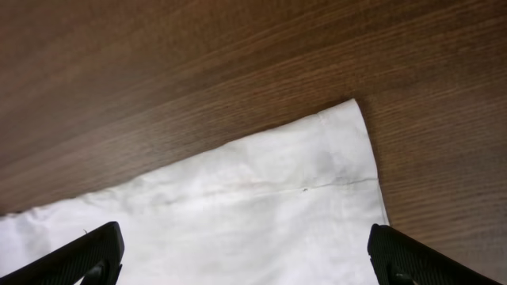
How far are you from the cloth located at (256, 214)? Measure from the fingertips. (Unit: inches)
4.0
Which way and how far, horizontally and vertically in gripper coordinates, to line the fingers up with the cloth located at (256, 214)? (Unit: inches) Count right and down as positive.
(0.1, 2.4)
